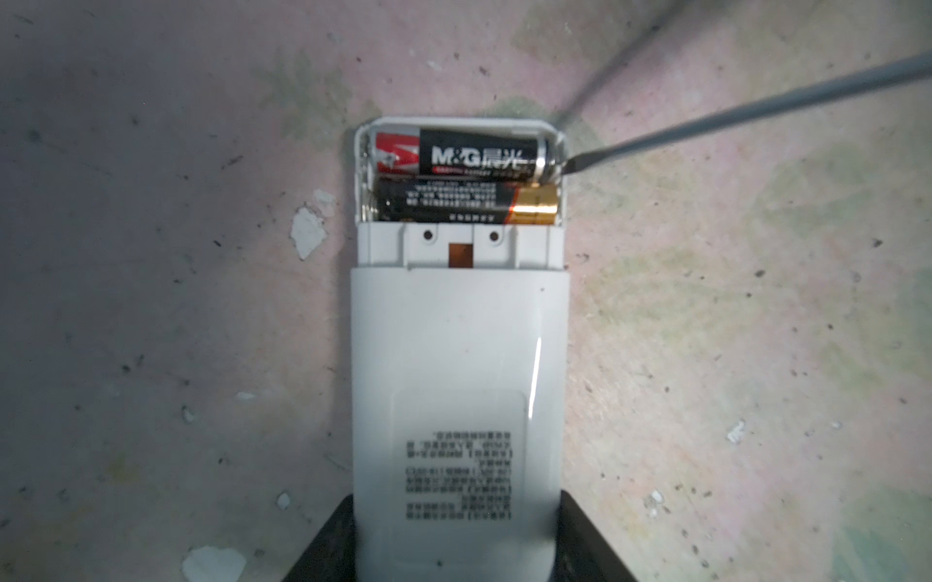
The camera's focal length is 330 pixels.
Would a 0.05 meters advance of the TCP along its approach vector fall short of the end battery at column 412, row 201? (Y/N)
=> N
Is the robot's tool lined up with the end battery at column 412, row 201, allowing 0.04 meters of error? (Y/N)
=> N
